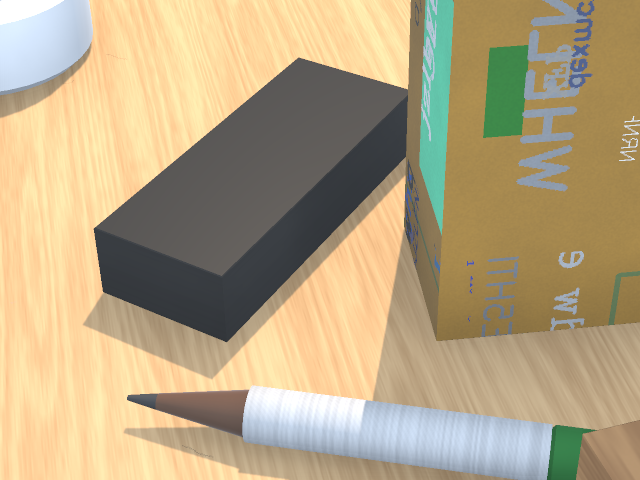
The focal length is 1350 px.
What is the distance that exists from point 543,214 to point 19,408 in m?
0.154

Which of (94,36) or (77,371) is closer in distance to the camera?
(77,371)

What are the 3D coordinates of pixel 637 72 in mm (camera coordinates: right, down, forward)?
(81, -43, 343)

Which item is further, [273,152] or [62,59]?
[62,59]

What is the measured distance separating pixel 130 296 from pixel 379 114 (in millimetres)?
104

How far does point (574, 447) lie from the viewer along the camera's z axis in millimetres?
338

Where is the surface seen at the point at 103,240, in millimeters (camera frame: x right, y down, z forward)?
(-64, 0, 397)

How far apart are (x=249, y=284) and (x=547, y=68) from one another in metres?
0.111

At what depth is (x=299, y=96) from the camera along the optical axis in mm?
453

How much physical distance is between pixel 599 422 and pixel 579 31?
0.107 m

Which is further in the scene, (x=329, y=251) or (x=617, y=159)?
(x=329, y=251)

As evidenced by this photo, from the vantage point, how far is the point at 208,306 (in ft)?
1.272

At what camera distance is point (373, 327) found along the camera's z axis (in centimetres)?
39.7

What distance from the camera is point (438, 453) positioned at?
34.3cm

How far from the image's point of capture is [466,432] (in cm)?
34.3

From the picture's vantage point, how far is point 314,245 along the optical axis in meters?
0.424

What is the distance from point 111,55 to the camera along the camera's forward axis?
526 millimetres
